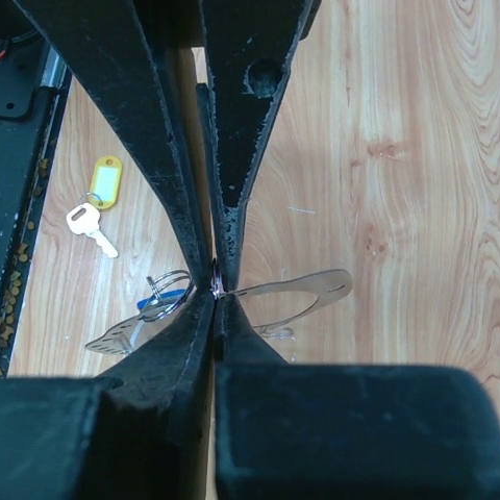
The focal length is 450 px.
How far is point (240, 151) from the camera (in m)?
0.103
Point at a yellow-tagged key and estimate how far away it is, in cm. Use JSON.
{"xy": [107, 166], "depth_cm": 37.5}
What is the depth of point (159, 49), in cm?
8.5
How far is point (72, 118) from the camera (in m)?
0.387
